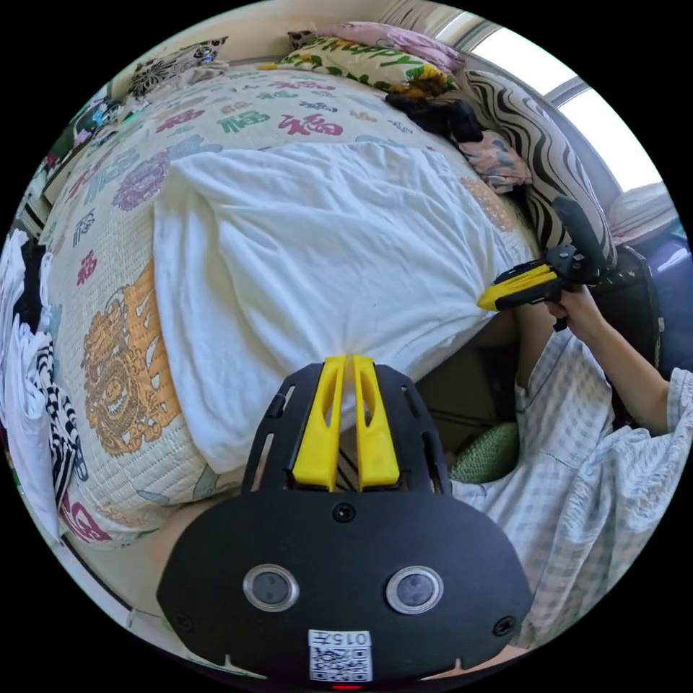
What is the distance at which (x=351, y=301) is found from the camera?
0.837 ft

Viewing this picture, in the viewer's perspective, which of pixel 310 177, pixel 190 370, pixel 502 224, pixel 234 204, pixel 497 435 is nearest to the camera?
pixel 190 370

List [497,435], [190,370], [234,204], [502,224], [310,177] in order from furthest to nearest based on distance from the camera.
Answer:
[502,224] → [497,435] → [310,177] → [234,204] → [190,370]

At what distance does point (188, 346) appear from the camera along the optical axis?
7.08 inches

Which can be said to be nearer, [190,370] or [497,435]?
[190,370]

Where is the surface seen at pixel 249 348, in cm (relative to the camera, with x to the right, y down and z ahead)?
(-10.8, -0.7, 20.3)

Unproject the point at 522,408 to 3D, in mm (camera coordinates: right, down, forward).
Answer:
(412, 128, 367)

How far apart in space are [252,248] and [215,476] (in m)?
0.29

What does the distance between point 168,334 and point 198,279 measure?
73mm

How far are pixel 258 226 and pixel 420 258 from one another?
247mm

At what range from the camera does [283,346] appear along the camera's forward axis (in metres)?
0.22

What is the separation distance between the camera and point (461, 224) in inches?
13.75

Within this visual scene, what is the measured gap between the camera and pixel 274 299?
0.23 m

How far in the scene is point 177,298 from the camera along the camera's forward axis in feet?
0.59

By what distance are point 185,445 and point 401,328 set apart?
0.30 meters

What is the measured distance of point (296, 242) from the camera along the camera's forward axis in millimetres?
245

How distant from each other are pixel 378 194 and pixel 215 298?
318mm

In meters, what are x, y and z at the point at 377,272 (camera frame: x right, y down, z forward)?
(0.040, -0.116, 0.272)

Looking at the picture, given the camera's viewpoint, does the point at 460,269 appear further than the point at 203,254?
Yes

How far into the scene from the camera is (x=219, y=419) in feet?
0.59

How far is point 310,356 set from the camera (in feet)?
0.73

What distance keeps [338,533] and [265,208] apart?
345 millimetres

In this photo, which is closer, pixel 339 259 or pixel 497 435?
pixel 339 259
